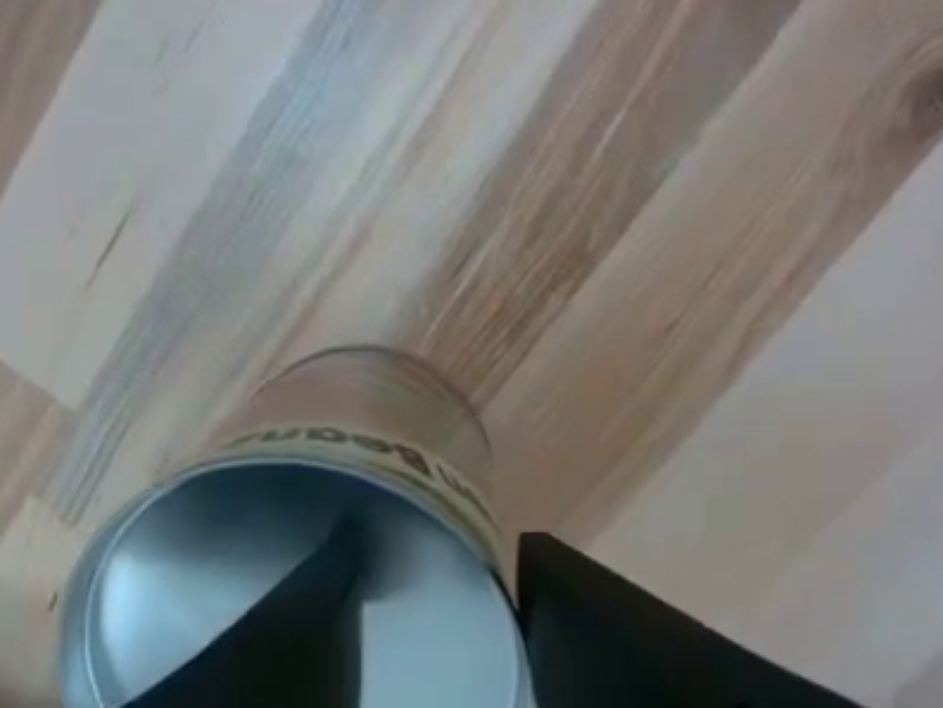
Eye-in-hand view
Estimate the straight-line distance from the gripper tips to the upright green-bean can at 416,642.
roughly 0.011 m
